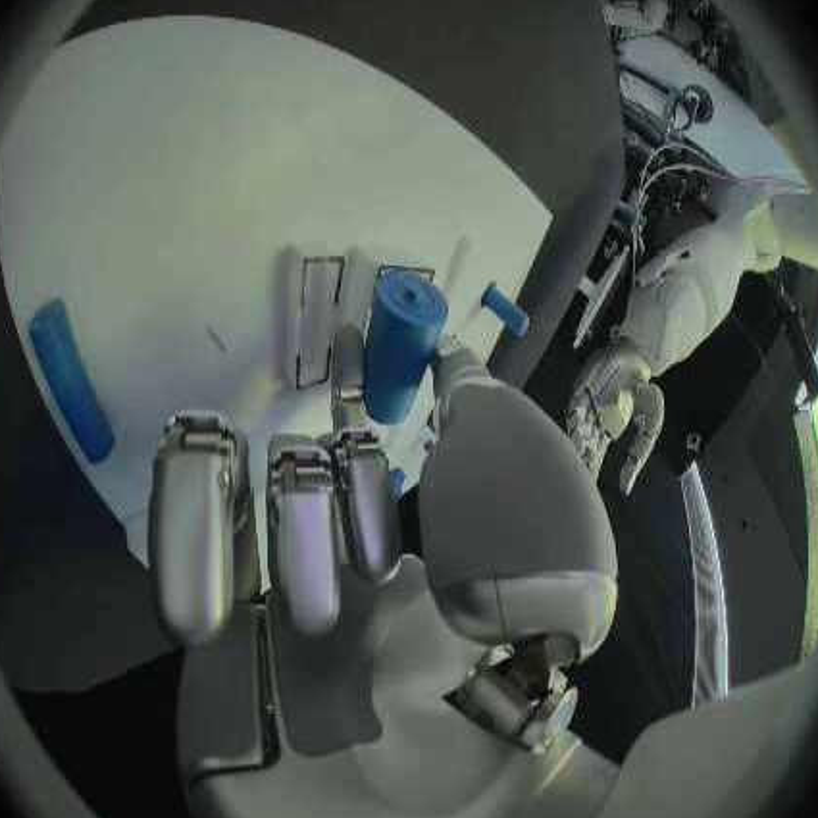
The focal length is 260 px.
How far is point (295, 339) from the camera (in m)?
0.11
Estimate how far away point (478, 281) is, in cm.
19.4
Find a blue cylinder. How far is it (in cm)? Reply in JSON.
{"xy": [511, 314], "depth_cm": 18.9}
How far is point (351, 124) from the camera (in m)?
0.08
